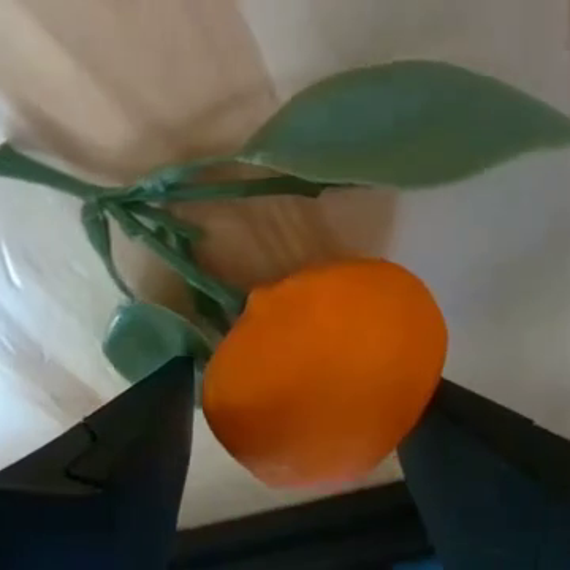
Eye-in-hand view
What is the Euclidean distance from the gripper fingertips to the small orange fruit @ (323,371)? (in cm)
3.1
